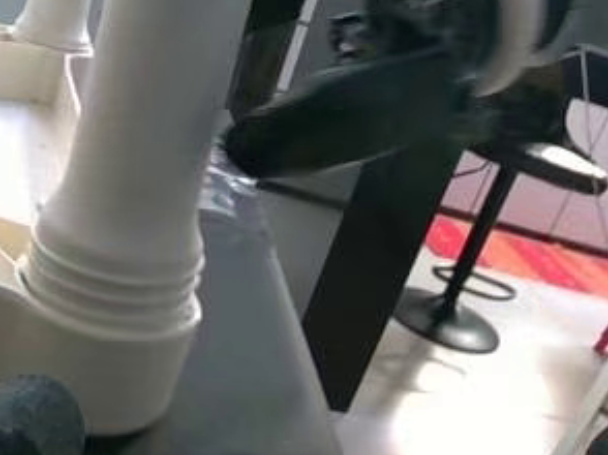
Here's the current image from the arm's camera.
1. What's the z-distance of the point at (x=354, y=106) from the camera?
234 millimetres
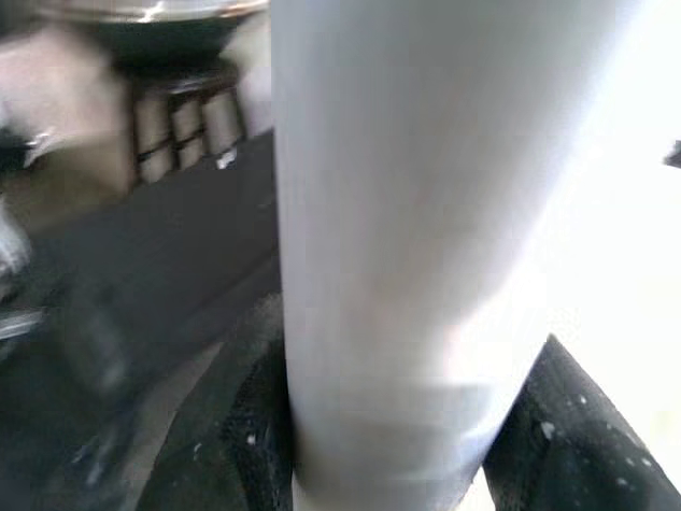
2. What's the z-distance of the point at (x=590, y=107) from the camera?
50 millimetres
